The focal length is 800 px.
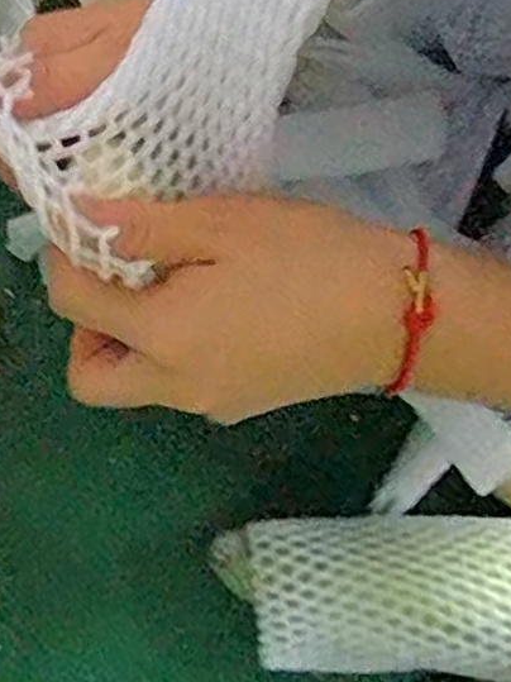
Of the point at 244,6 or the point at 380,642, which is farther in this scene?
the point at 380,642

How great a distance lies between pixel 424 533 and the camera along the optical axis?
43.2cm

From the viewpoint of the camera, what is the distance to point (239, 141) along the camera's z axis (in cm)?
25.1

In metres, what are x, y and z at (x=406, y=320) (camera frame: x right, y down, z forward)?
(0.044, -0.008, 0.257)

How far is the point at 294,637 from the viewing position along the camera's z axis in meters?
0.41

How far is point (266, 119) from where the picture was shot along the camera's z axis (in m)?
0.24

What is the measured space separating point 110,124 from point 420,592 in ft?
0.89

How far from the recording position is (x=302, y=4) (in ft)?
0.70

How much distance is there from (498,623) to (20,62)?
1.075ft

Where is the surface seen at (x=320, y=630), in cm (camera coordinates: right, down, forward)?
(2.6, 13.0, 41.2)

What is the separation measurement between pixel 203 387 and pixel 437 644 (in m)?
0.21

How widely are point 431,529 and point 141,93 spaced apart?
0.919 feet

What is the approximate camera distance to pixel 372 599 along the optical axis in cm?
41.2

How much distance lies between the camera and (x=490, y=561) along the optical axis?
1.380ft

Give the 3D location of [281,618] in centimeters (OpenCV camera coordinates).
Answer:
(0.8, 12.6, 41.0)

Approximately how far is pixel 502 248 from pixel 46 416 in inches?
10.82

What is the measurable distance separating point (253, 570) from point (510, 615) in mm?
115

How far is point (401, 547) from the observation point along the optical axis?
1.390ft

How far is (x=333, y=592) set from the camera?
41.3 centimetres
